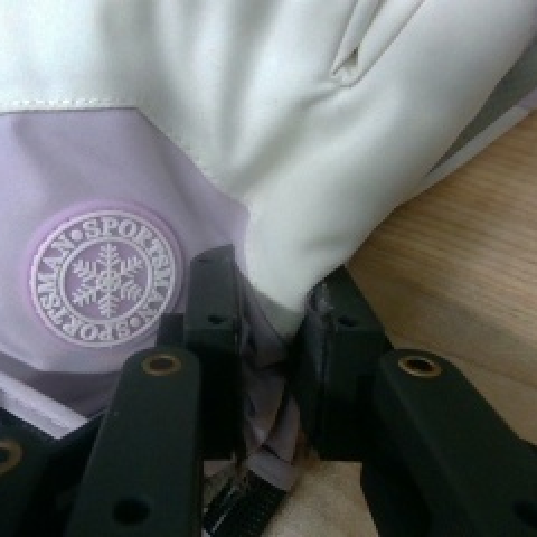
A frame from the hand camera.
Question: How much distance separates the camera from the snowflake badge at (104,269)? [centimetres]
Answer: about 9.0 centimetres

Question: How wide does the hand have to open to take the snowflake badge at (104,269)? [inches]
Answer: about 1.0 inches

